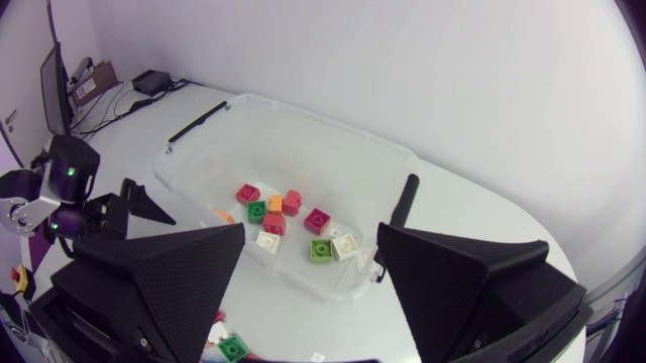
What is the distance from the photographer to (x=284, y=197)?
0.417 metres

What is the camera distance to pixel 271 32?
1.603 feet

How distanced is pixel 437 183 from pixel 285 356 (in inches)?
17.17

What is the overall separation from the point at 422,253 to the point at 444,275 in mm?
14

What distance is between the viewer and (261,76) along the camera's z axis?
0.601m

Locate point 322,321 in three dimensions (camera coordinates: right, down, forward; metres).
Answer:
(0.012, 0.212, 0.272)

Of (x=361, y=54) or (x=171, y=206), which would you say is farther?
(x=361, y=54)

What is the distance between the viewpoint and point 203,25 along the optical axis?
56.2cm

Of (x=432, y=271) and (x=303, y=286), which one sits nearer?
(x=432, y=271)

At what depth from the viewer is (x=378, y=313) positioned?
0.908 feet

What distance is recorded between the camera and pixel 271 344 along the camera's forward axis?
0.802ft

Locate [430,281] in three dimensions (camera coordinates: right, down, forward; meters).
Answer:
(0.037, 0.036, 0.060)

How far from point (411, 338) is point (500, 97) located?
0.449 metres

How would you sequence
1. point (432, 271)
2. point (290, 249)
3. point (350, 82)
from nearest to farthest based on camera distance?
point (432, 271) → point (290, 249) → point (350, 82)

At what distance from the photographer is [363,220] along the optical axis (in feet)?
1.140

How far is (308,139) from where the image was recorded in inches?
12.37

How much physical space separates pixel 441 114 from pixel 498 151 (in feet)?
0.528

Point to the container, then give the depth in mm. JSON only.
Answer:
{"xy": [301, 114], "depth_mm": 300}
